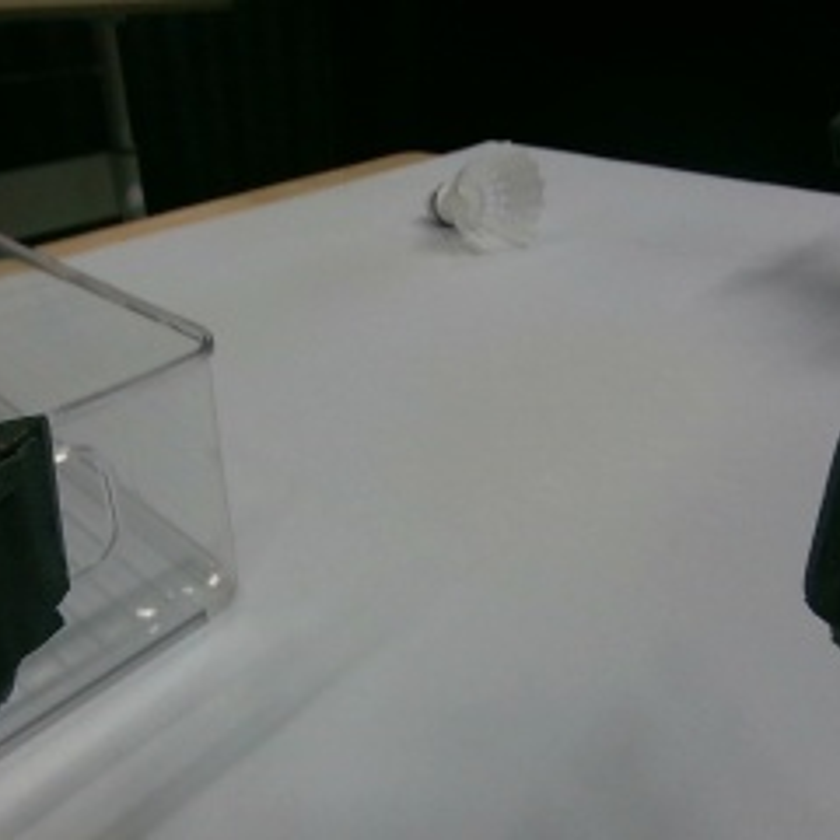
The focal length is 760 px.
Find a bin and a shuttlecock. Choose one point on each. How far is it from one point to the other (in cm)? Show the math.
Bin: at (148, 400), depth ≈ 16.3 cm
Shuttlecock: at (491, 194), depth ≈ 46.9 cm
Difference in the image plane ≈ 18.4 cm
Depth difference = 46.9 − 16.3 = 30.6 cm
Total distance = √(difference in the image plane² + depth difference²) = √(18.4² + 30.6²) = 35.7 cm
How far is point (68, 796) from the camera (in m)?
0.164
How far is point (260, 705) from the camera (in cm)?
18.4
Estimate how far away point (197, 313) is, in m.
0.382
